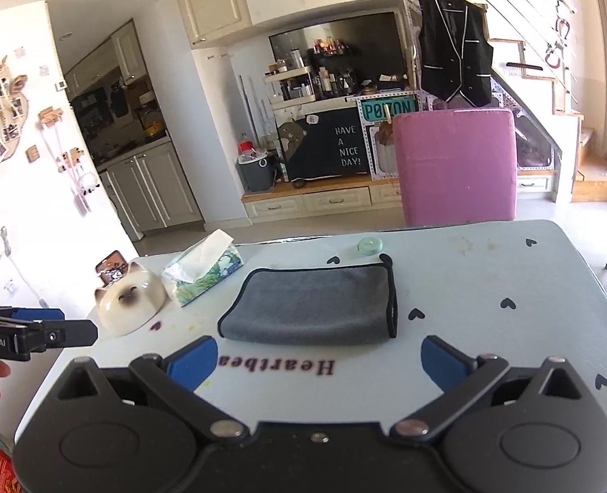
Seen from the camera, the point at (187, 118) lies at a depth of 2.13 m.
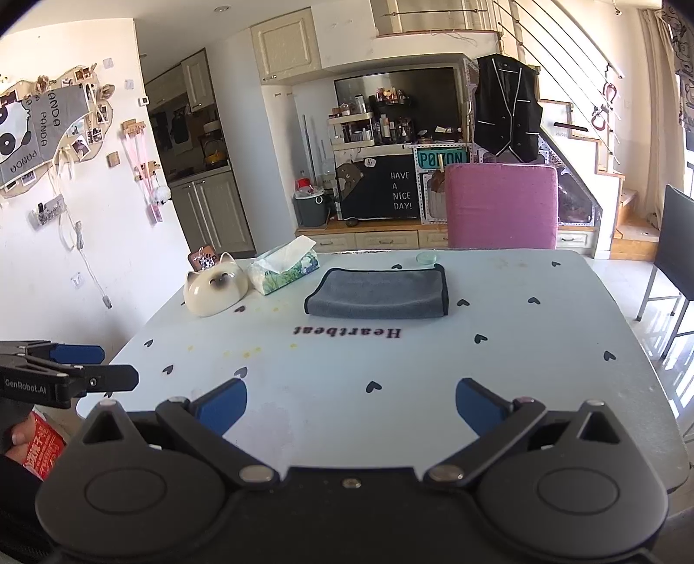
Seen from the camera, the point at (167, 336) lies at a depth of 0.72 m.
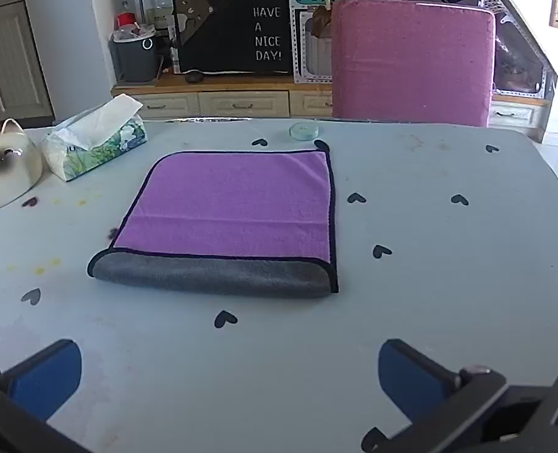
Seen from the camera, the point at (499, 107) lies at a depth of 2.25 m.
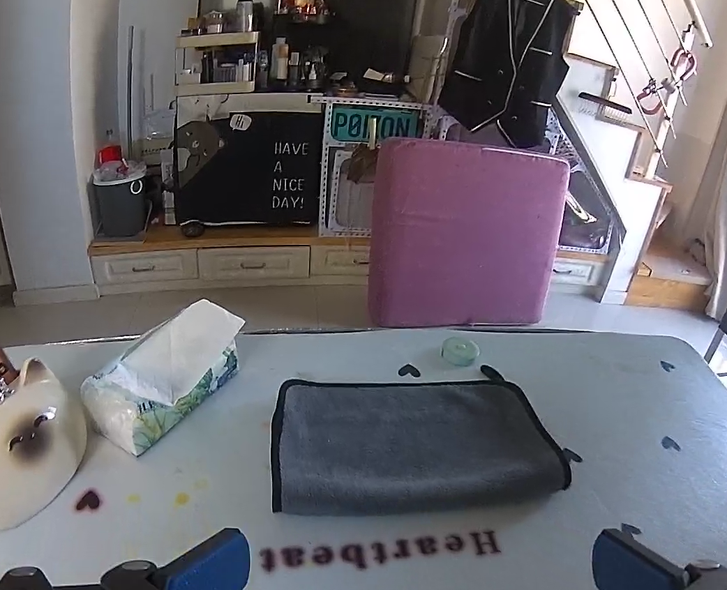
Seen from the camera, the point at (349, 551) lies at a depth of 0.42 m.
